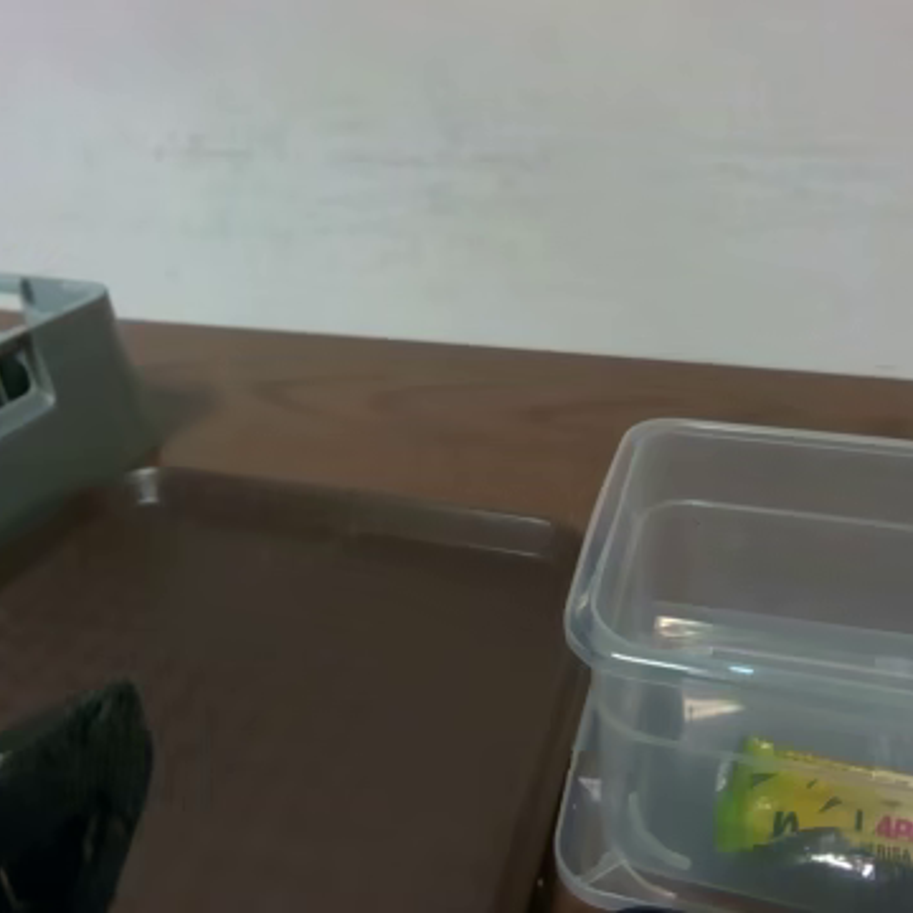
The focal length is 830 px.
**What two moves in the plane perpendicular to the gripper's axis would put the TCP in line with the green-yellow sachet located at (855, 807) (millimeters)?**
right: 100 / down: 141

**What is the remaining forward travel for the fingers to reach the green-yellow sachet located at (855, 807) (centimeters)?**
12.1

